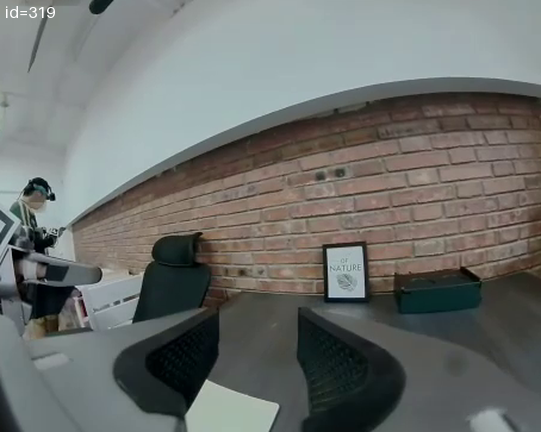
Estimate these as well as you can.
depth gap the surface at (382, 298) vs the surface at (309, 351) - 44.6 centimeters
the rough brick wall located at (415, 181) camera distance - 52.0 centimeters
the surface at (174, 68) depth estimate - 76.9 centimeters
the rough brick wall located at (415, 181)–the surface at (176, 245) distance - 98.9 centimeters
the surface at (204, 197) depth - 86.4 centimeters
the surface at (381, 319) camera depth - 41.4 centimeters
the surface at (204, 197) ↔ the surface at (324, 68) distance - 74.4 centimeters
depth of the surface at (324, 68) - 48.8 centimeters
